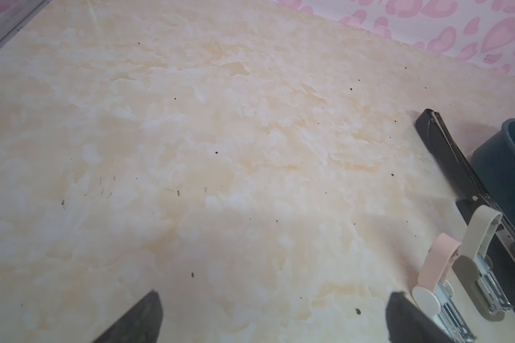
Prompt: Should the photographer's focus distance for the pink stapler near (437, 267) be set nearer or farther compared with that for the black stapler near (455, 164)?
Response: nearer

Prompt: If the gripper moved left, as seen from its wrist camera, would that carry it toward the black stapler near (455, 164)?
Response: no

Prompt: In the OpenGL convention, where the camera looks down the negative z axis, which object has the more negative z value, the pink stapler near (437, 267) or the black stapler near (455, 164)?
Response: the black stapler

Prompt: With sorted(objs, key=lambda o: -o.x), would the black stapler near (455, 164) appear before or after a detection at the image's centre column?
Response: before

